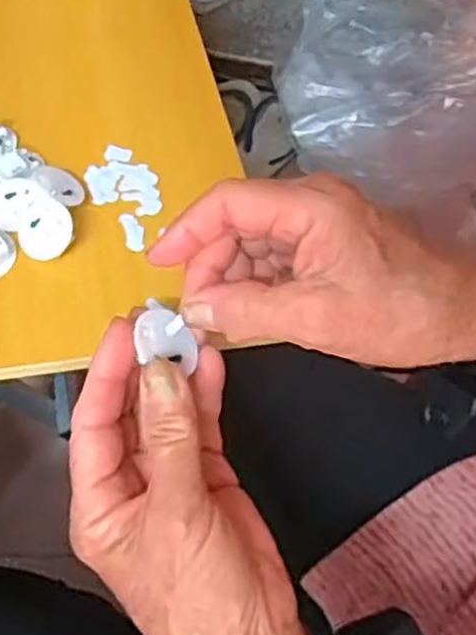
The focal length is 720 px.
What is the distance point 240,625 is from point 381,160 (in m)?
0.853

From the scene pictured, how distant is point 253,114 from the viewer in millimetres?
1181

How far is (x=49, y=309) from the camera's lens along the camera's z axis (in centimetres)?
39.1

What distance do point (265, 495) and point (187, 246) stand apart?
0.277 m

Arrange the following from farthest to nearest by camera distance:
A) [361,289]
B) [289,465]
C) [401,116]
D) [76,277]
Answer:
1. [401,116]
2. [289,465]
3. [76,277]
4. [361,289]

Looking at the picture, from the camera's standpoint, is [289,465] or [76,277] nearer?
[76,277]

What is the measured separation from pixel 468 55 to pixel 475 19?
0.054m

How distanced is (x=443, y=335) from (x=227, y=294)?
8.5 centimetres

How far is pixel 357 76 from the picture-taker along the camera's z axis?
46.08 inches

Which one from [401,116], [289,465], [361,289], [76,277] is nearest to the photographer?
[361,289]

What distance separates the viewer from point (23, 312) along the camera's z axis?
0.387 metres

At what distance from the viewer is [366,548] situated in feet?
1.655

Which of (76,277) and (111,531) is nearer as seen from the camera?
(111,531)

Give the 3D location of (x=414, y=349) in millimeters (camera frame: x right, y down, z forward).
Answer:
(67, 9, 306)

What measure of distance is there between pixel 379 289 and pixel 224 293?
0.064 meters

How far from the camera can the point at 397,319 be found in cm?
29.7

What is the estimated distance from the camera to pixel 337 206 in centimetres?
29.0

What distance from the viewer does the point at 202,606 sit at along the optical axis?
0.293 metres

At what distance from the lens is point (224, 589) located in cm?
29.6

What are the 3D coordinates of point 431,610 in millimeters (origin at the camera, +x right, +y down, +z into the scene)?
(106, 160, 486)

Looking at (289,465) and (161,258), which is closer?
(161,258)

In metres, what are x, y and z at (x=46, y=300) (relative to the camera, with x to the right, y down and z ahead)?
(-0.105, -0.010, 0.394)

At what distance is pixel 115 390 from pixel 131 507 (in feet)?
0.150
